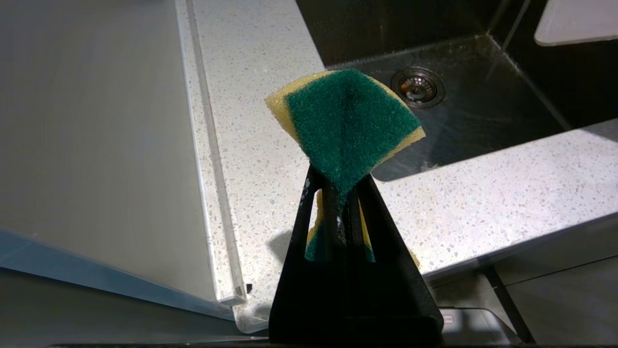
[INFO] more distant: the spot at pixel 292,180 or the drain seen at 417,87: The drain seen at 417,87
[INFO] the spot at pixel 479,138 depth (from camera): 0.63 meters
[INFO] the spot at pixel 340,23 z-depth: 0.63 meters
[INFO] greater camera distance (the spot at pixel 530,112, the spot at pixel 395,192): The spot at pixel 530,112
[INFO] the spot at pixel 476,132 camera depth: 0.64 meters
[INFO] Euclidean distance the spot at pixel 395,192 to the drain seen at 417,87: 0.46 meters
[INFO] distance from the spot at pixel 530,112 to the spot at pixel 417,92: 0.24 meters
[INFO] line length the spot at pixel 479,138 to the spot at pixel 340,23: 0.37 meters
